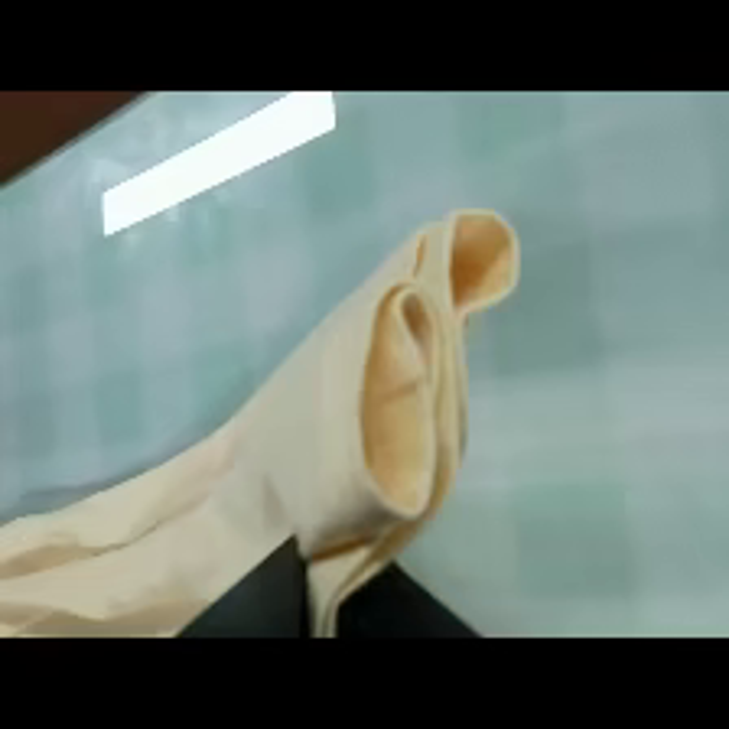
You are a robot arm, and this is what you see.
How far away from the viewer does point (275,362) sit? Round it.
Roughly 33cm.
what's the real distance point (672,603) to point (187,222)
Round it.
Roughly 27cm.
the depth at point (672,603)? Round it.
Roughly 23cm.
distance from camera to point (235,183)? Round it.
Roughly 35cm.
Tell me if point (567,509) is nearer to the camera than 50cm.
Yep.
